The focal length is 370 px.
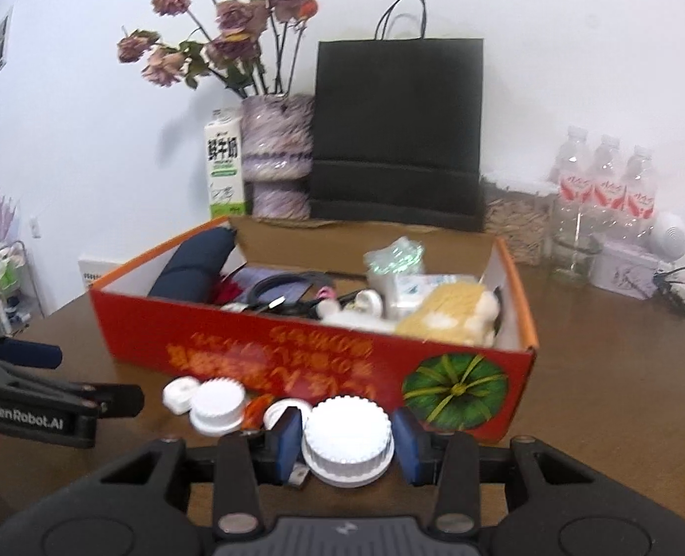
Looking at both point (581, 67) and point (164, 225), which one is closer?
point (581, 67)

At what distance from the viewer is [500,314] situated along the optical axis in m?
0.259

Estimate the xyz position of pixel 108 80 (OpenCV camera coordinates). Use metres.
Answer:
(-0.658, -0.591, 0.784)

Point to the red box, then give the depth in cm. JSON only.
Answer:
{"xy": [327, 352], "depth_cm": 20.5}

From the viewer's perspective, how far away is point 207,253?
317mm

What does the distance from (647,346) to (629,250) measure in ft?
0.613

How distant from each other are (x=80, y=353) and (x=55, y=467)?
153mm

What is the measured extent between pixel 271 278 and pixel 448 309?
0.730ft

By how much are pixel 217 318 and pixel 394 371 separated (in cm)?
11.1

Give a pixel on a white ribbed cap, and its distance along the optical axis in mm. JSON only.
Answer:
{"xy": [347, 434], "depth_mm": 128}

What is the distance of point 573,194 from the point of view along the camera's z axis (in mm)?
478

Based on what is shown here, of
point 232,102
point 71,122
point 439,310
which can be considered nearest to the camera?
point 439,310

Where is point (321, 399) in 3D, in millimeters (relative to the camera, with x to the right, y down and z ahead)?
(-13, 76, 223)

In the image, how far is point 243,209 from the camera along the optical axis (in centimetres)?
67.2

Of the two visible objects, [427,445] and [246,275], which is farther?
[246,275]

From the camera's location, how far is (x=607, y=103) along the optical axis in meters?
0.447

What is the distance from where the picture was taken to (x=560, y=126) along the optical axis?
0.501 meters

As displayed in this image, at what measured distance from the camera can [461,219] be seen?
512 mm

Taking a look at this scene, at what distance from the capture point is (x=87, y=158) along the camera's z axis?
912mm
